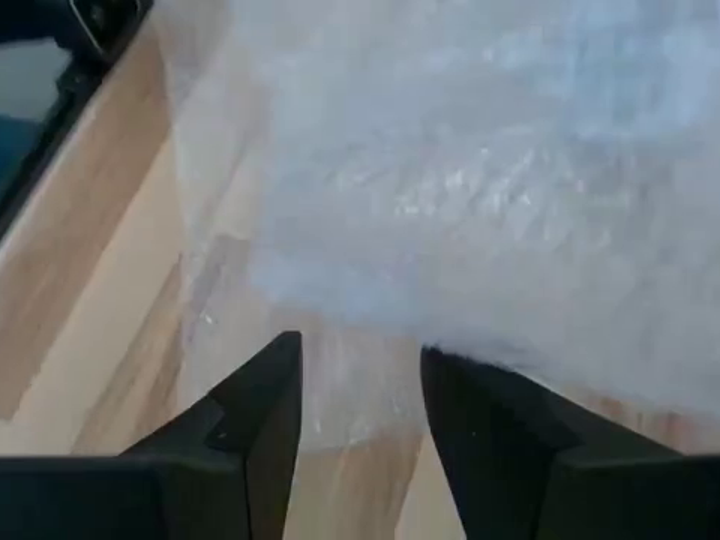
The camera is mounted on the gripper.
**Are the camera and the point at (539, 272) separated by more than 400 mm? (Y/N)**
N

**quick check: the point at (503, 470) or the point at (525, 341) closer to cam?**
the point at (503, 470)

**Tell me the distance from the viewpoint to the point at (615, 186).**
267 mm

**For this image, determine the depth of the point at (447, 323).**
235 mm

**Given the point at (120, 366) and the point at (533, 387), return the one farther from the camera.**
the point at (120, 366)

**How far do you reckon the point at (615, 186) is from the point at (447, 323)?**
120 mm

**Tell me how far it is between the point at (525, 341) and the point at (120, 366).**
189 mm

